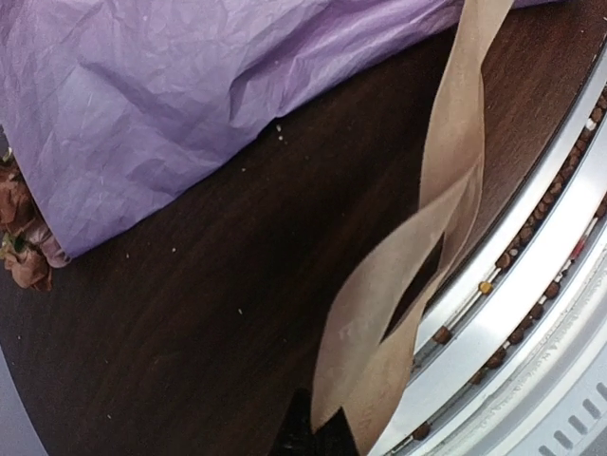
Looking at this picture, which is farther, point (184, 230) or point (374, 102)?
point (184, 230)

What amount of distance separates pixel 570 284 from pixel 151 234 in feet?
0.831

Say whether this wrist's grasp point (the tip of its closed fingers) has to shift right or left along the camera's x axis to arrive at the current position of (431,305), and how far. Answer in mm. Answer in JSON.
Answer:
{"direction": "right", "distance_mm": 56}

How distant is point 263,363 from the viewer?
0.167m

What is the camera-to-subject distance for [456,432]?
128 millimetres

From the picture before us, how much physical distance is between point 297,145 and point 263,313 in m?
0.095

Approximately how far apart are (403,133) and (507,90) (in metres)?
0.067

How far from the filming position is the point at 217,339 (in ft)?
0.581

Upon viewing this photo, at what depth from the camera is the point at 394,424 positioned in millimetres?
140

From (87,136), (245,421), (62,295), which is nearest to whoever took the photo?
(87,136)

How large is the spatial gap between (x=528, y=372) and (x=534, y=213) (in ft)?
0.258

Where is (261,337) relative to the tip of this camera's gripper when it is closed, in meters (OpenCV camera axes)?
(-0.029, 0.002, 0.076)

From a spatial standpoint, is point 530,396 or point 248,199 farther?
point 248,199

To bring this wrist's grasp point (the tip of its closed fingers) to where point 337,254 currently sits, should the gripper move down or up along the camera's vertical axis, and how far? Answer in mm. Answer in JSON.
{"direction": "up", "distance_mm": 45}

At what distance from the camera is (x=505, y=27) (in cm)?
14.2

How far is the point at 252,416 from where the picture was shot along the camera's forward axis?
0.541 feet

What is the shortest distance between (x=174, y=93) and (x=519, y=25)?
0.205 meters

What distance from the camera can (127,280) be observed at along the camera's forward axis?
8.15 inches

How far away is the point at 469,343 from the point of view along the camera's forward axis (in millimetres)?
134

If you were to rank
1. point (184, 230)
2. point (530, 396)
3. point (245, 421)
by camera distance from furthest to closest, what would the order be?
point (184, 230), point (245, 421), point (530, 396)

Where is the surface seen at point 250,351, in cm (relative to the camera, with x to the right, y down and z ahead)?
(-3.4, 6.4, 17.0)

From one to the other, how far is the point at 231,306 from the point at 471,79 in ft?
0.562

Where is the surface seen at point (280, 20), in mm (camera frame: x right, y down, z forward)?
(-14, -96, 118)

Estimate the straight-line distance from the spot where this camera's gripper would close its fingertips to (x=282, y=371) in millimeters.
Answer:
74

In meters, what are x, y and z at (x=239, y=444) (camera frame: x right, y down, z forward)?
(-0.044, 0.127, 0.166)

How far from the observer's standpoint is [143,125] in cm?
15.2
